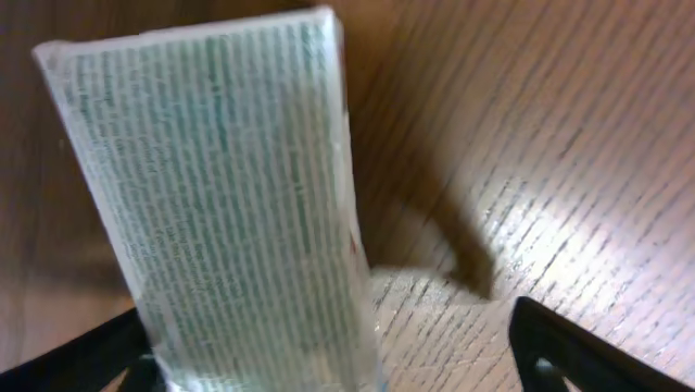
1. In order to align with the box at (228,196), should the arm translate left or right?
left
